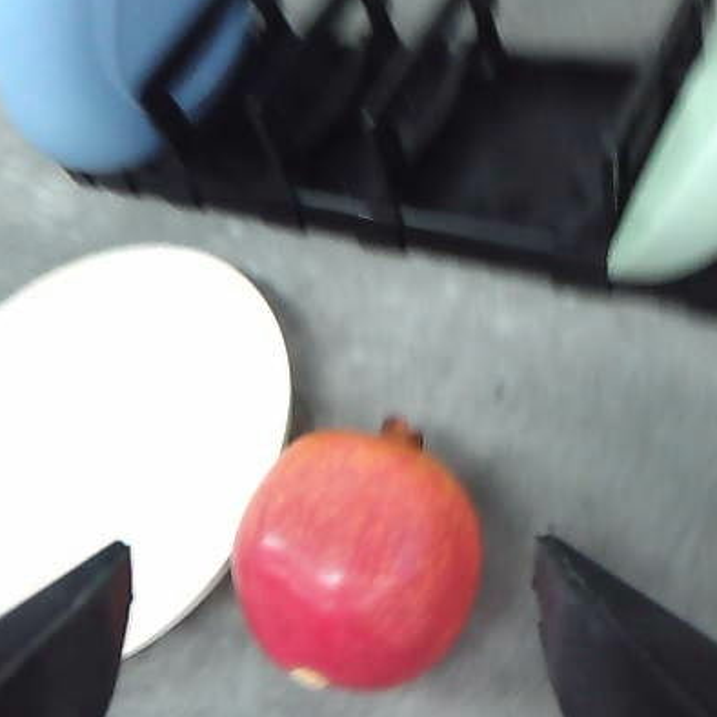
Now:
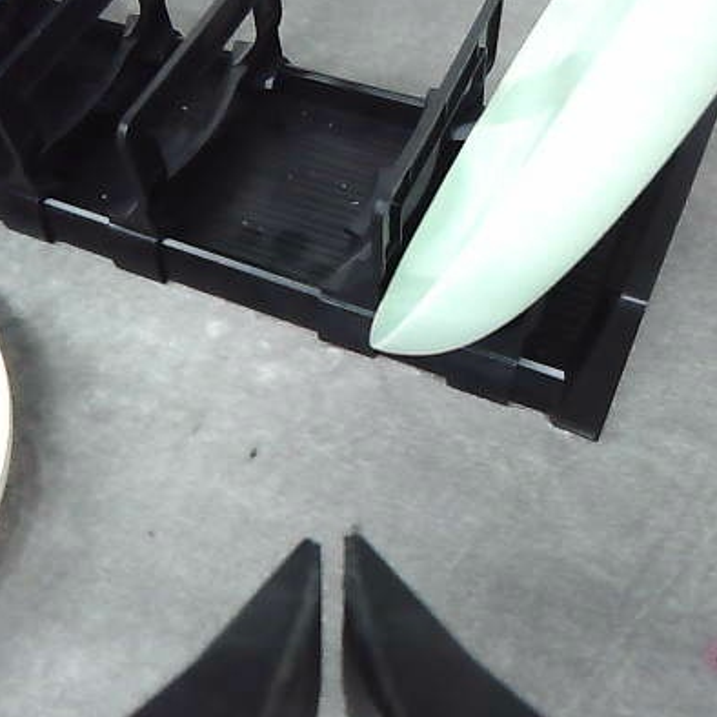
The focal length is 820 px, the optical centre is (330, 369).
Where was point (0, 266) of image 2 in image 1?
[263, 258]
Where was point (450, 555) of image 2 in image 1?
[704, 472]
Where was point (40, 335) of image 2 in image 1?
[302, 312]
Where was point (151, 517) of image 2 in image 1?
hidden
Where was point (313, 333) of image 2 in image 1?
[547, 278]
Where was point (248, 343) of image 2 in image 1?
[485, 295]
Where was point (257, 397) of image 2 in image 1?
[498, 344]
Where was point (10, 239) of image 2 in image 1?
[269, 234]
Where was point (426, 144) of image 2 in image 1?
[646, 88]
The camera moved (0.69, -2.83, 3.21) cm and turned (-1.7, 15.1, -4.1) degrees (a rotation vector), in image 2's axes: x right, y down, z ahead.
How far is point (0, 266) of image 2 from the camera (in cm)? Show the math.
In image 1: (263, 258)
Lens distortion: small
Without the rotation = (263, 258) rotated by (1.7, -15.1, 4.1) degrees = (44, 213)
Shift in y = 213 - 266 = -53 px
Pixels from centre = 213 - 369 = -156 px
Depth = (focal length × move down - pixels from centre × move ahead) / shift = (820 × (-2.83) - (-156) × 3.21) / (-53) = (-2320.6 - (-500.76)) / (-53) = -1819.84 / (-53) = 34.3 cm
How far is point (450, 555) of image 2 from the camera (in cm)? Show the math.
In image 1: (704, 472)
Lens distortion: small
Without the rotation = (704, 472) rotated by (1.7, -15.1, 4.1) degrees = (459, 457)
Shift in y = 457 - 555 = -98 px
Pixels from centre = 457 - 369 = 88 px
Depth = (focal length × move down - pixels from centre × move ahead) / shift = (820 × (-2.83) - 88 × 3.21) / (-98) = (-2320.6 - 282.48) / (-98) = -2603.08 / (-98) = 26.6 cm
